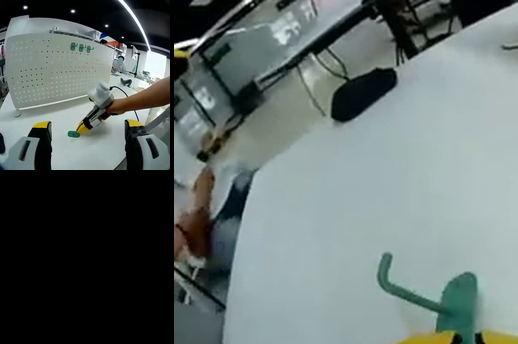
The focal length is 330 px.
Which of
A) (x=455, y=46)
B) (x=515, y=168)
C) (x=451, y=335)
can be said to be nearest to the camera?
(x=451, y=335)

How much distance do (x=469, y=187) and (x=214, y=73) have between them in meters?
6.749

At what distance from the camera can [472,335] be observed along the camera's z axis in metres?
0.114

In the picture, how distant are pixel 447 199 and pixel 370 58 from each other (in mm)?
4217

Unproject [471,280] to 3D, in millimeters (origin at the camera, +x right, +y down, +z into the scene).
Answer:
(52, 48, 129)

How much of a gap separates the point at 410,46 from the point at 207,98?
627.1cm

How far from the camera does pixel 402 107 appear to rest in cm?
33.9

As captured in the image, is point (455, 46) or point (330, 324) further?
point (455, 46)

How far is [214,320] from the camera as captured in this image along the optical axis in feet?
0.928

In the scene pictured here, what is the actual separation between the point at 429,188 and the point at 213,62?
672.7 cm

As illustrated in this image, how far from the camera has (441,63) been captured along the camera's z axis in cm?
37.6

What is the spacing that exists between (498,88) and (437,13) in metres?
4.380

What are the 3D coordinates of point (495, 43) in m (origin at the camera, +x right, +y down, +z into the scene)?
(0.165, -0.154, 0.332)

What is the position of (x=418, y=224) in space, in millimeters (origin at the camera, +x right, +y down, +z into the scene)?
(43, 32, 191)

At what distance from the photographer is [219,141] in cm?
620.4

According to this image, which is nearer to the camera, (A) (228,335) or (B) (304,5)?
(A) (228,335)

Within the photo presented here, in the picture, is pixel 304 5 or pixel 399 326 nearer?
pixel 399 326

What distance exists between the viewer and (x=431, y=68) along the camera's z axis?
0.383 metres

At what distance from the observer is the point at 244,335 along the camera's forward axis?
0.755 ft

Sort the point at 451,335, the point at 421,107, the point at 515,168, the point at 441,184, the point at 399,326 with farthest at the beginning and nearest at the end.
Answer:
the point at 421,107 > the point at 441,184 > the point at 515,168 > the point at 399,326 > the point at 451,335

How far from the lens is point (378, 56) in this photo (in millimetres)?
4070

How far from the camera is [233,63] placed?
6.023 m

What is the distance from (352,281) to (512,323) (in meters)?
0.105
